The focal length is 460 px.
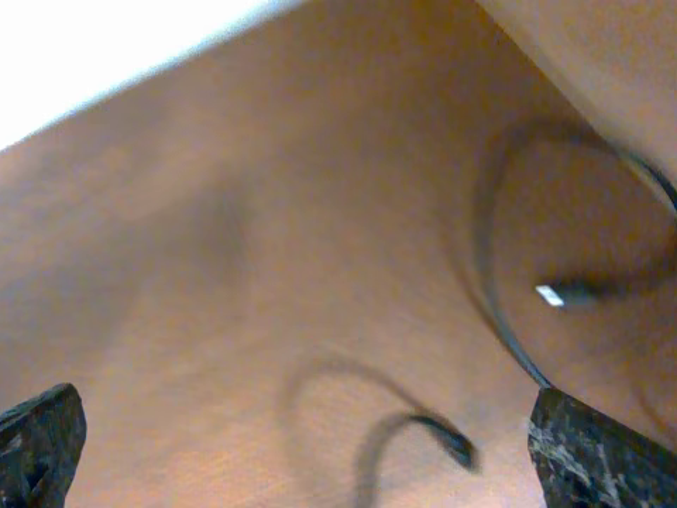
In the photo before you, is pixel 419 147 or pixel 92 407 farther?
pixel 419 147

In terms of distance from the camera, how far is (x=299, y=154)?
38.6cm

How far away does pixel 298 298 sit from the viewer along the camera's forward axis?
0.342 metres

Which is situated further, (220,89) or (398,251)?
(220,89)

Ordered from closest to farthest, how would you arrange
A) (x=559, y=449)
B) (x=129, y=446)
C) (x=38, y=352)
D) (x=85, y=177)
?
(x=559, y=449)
(x=129, y=446)
(x=38, y=352)
(x=85, y=177)

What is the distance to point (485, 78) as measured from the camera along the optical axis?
395mm

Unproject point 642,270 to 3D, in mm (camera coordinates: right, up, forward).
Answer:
(210, -11, 328)

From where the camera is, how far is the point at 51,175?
0.403 m

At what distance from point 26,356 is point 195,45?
12.55 inches

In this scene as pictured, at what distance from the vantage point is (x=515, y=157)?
36.6cm

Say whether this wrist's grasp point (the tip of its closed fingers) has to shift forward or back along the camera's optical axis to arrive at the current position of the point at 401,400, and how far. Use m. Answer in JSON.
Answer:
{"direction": "forward", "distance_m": 0.217}

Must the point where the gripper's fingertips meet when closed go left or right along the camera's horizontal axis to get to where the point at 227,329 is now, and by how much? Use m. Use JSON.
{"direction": "left", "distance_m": 0.077}

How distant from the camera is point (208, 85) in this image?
16.56 inches

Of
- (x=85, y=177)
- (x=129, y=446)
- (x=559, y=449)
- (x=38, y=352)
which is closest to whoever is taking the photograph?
(x=559, y=449)

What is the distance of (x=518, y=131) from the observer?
374 millimetres

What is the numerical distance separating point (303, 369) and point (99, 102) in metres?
0.325

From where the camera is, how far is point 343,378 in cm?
32.0

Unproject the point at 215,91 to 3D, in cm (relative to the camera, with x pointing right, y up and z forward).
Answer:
(-11.5, 15.1, 41.8)

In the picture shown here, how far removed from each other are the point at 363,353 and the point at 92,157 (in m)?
0.301

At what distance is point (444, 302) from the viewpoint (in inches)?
13.07

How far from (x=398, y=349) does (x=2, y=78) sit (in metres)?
0.400

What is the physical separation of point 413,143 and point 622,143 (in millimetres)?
155

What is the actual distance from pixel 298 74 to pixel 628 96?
0.852ft

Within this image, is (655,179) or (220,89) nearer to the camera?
(655,179)

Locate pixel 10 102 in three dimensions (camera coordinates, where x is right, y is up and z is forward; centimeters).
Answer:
(-29.8, 13.8, 39.3)

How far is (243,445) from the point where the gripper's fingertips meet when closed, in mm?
243

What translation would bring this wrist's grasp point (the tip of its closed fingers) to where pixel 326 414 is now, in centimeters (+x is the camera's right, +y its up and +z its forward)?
(-0.2, -7.5, 21.8)
